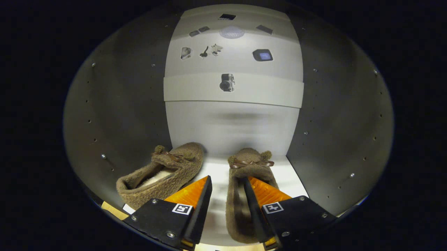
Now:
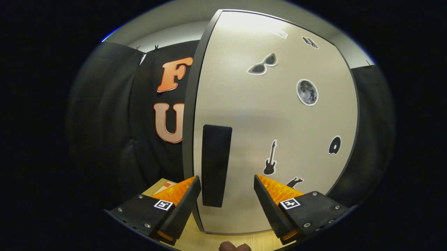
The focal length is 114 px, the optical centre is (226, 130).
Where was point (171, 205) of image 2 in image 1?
on the gripper
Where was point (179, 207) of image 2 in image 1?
on the gripper
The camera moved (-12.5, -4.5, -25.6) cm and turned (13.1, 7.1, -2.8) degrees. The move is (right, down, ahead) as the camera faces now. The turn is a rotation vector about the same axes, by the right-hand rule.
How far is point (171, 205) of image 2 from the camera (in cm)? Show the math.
Match in image 1: it moves with the camera, so can't triangulate
Depth by eye ≈ 6.5 cm
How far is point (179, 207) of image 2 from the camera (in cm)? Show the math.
Match in image 1: it moves with the camera, so can't triangulate
Depth by eye ≈ 7.0 cm
